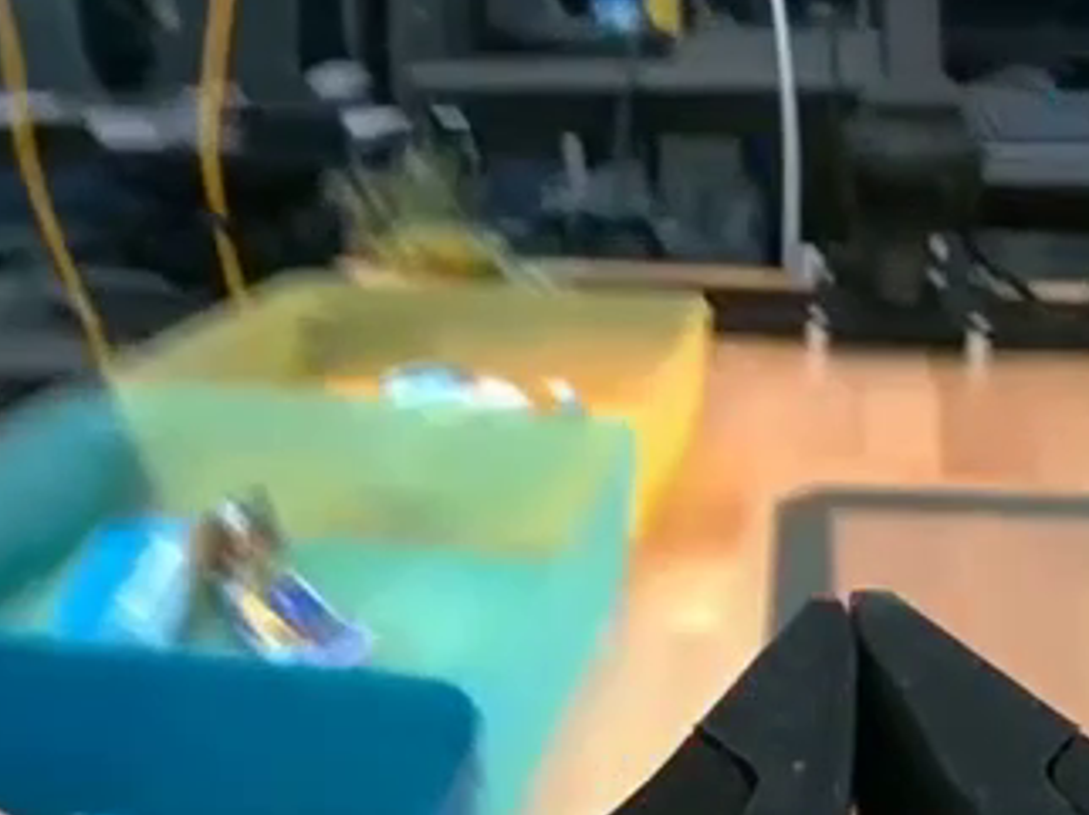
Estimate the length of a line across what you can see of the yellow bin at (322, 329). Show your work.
Physical size ≈ 26.5 cm
Opposite edges: (256, 291), (694, 420)
Size in pixels = √((694 − 256)² + (420 − 291)²) = 457 px
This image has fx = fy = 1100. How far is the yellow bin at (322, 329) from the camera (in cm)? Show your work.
Depth = focal length × physical size / size in pixels = 1100 × 26.5 / 457 = 63.8 cm
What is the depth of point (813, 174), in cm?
101.0
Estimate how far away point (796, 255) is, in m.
0.94
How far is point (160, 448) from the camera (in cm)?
49.8
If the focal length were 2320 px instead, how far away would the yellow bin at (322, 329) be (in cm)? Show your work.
Depth = focal length × physical size / size in pixels = 2320 × 26.5 / 457 = 134.5 cm
